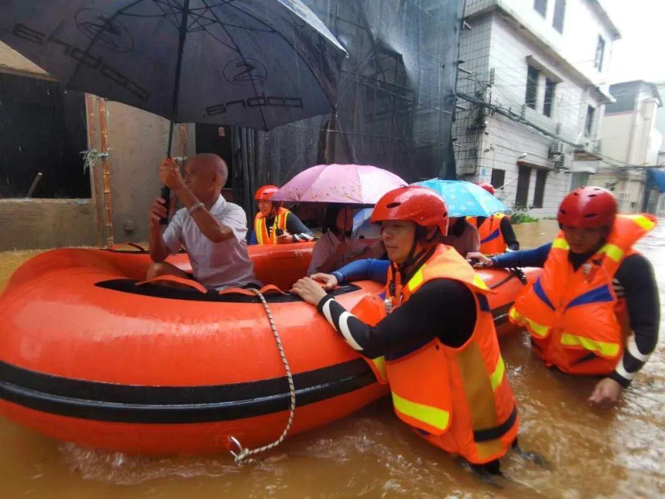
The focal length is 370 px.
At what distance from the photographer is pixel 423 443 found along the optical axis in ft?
6.80

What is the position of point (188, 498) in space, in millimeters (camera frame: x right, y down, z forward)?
(-645, 1113, 1675)

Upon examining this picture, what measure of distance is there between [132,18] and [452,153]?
8.24 meters

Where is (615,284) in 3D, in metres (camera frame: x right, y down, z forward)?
(1.71, 0.21, 2.26)

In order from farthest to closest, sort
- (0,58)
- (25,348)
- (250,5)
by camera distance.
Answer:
(0,58) > (250,5) > (25,348)

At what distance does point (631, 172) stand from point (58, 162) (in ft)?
104

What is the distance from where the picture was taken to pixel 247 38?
220 centimetres

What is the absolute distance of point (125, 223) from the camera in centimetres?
643

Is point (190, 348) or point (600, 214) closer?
point (190, 348)

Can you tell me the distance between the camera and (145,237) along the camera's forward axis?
21.7ft

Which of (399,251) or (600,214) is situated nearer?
(399,251)

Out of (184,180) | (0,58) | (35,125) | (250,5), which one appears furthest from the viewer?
(35,125)

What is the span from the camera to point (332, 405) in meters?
1.92

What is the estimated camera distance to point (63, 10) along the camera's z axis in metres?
2.04

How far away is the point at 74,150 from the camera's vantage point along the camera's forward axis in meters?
7.43

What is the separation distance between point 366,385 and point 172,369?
97 centimetres

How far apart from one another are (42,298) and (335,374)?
4.68 feet

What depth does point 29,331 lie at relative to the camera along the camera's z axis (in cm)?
163

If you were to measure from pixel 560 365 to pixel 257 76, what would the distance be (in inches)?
113

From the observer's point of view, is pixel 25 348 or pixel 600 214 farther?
pixel 600 214

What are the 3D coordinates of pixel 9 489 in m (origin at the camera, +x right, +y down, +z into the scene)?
(-1.43, 1.06, 1.66)

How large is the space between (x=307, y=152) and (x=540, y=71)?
1278 cm

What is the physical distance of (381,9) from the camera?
22.1 feet
